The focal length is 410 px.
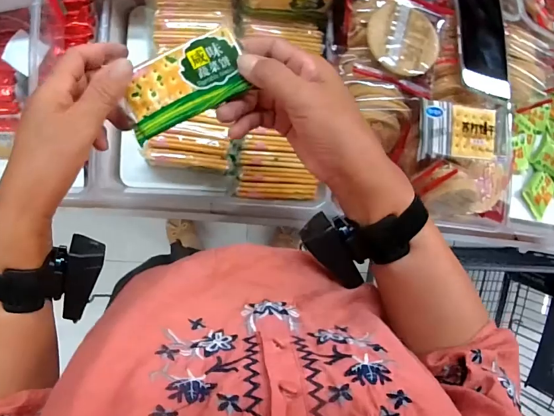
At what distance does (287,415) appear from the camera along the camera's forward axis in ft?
0.617

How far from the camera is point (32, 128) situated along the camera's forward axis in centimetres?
23.6

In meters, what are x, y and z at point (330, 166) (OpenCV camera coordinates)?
(0.042, -0.032, 0.312)

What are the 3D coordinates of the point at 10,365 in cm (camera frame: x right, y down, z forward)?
(-20.1, 12.2, 24.9)

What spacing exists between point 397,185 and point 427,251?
0.058m

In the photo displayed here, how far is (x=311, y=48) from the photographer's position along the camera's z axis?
1.697 ft

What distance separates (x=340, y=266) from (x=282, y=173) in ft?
0.595

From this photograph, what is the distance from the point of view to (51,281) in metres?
0.275

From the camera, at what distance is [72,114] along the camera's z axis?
247 millimetres

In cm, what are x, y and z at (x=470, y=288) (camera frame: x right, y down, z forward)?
(17.1, 6.1, 32.1)

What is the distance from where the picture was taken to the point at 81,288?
0.969 feet

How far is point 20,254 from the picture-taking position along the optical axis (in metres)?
0.242

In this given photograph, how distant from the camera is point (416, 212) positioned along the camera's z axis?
1.033ft

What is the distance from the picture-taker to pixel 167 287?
0.297 meters
